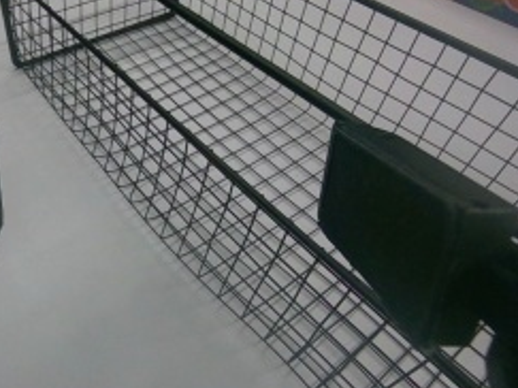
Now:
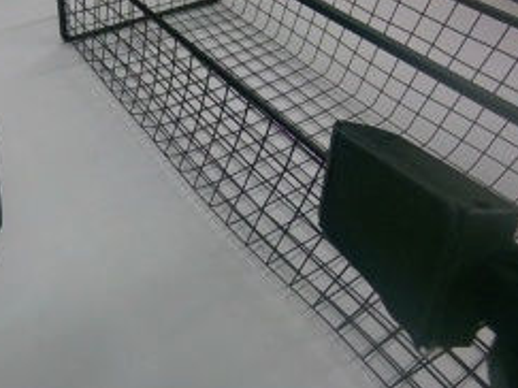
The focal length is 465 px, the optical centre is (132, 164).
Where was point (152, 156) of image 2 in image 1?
[104, 187]
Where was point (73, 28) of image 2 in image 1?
[22, 55]
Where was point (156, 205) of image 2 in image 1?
[108, 239]
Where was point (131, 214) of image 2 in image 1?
[82, 250]
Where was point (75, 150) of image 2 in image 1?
[26, 184]
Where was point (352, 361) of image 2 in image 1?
out of view
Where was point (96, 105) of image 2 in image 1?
[48, 134]
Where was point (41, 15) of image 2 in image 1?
out of view
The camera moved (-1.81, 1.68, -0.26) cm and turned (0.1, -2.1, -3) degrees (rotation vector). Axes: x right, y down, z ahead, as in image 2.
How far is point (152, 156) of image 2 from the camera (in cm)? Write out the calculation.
Same point in image 1: (104, 187)
Lens distortion: small
Corrected for the turn = (104, 187) rotated by (-0.1, 2.1, 3) degrees = (120, 187)
Shift in x = 120 − 152 = -32 px
Pixels from centre = 120 − 132 = -12 px
Depth = (focal length × move right − pixels from centre × move ahead) ÷ shift = (465 × (-1.81) − (-12) × (-0.26)) ÷ (-32) = (-841.65 − 3.12) ÷ (-32) = -844.77 ÷ (-32) = 26.4 cm
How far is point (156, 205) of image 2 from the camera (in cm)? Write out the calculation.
Same point in image 1: (108, 239)
Lens distortion: small
Corrected for the turn = (108, 239) rotated by (-0.1, 2.1, 3) degrees = (121, 239)
Shift in x = 121 − 156 = -35 px
Pixels from centre = 121 − 132 = -11 px
Depth = (focal length × move right − pixels from centre × move ahead) ÷ shift = (465 × (-1.81) − (-11) × (-0.26)) ÷ (-35) = (-841.65 − 2.86) ÷ (-35) = -844.51 ÷ (-35) = 24.1 cm
